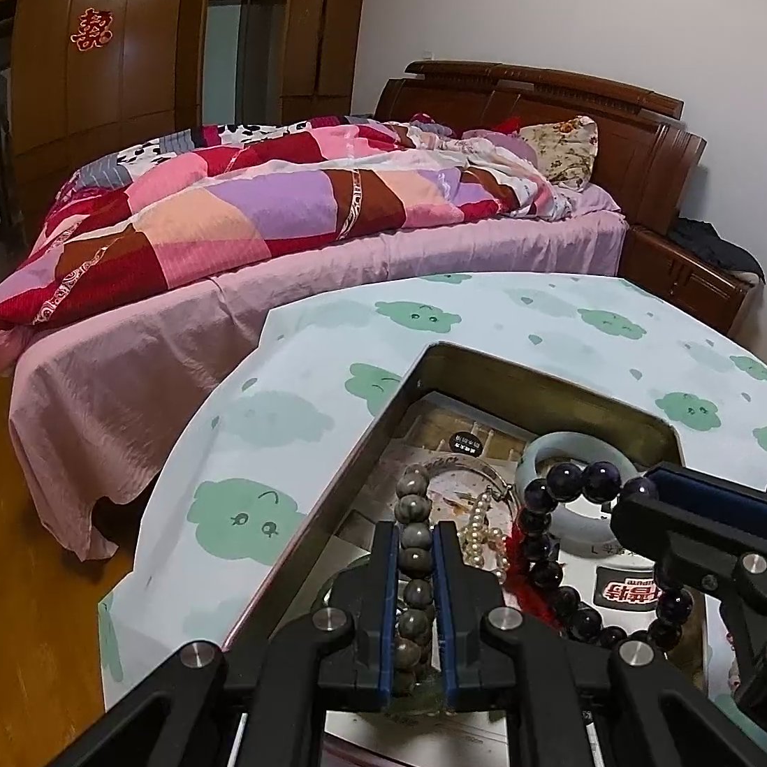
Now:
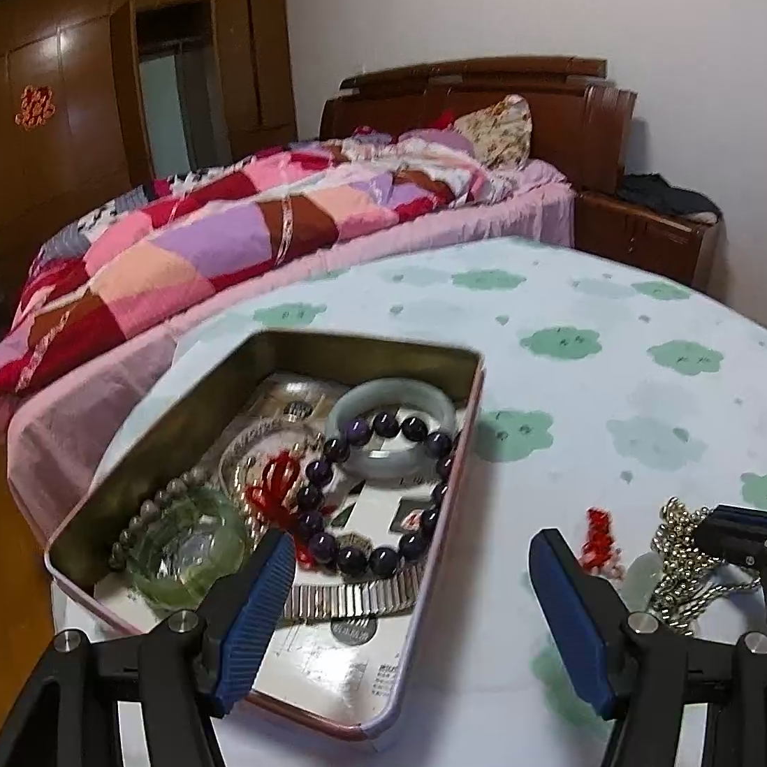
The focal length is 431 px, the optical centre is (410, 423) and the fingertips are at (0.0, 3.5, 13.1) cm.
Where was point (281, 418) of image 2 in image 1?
[451, 453]
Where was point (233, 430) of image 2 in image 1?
[393, 458]
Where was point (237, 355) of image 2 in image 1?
[417, 369]
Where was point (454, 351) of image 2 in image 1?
[638, 414]
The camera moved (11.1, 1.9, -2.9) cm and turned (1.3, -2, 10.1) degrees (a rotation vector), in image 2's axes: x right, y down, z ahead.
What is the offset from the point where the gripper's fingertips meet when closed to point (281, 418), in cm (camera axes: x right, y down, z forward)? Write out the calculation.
In image 1: (451, 453)
Lens distortion: small
Corrected for the turn = (451, 453) rotated by (-1.3, 2, -10.1) degrees = (472, 454)
Parallax in x = 472 − 281 = 191 px
Pixels from centre = 472 − 410 = 62 px
Depth = (focal length × move right − pixels from centre × move ahead) ÷ parallax = (431 × 11.1 − 62 × (-2.9)) ÷ 191 = (4784.1 − (-179.8)) ÷ 191 = 4963.9 ÷ 191 = 26.0 cm
Right of the camera ≈ -8.0 cm
Down from the camera ≈ -0.3 cm
Offset = (right, down, depth) − fingertips = (-8.0, -0.3, 26.0) − (0.0, 3.5, 13.1) = (-8.0, -3.8, 12.9) cm
Would closing now pinch that exact spot? no
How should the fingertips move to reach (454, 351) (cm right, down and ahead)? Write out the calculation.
In image 1: (638, 414)
Lens distortion: too large to triangulate
Estimated depth ≈ 23.5 cm
Right of the camera = (x − centre x) × depth ÷ focal length = (454 − 410) × 23.5 ÷ 431 = 2.4 cm
Down from the camera = (y − centre y) × depth ÷ focal length = (351 − 423) × 23.5 ÷ 431 = -3.9 cm
Offset = (right, down, depth) − fingertips = (2.4, -3.9, 23.5) − (0.0, 3.5, 13.1) = (2.4, -7.4, 10.4) cm
Would closing now pinch that exact spot? no
